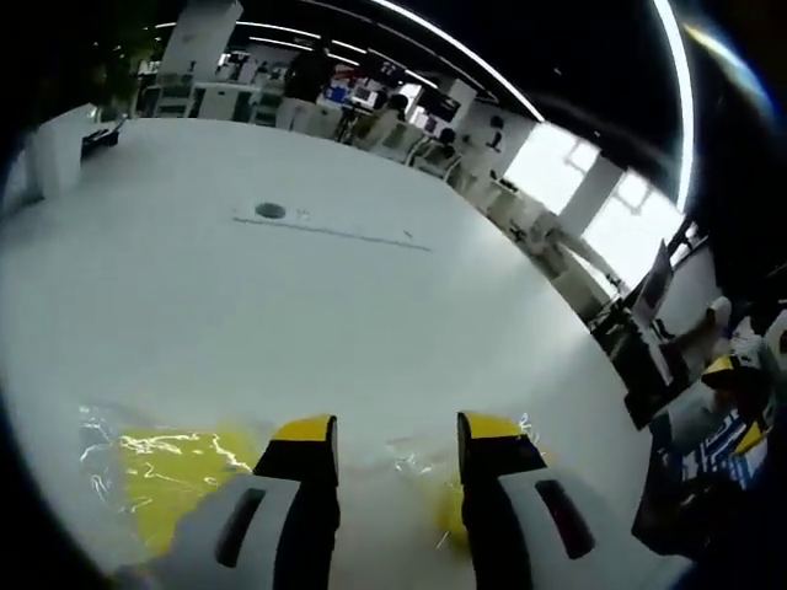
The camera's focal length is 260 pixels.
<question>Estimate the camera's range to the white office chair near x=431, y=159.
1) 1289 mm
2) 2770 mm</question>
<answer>2</answer>
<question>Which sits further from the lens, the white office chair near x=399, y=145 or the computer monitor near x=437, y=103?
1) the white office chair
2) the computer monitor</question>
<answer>2</answer>
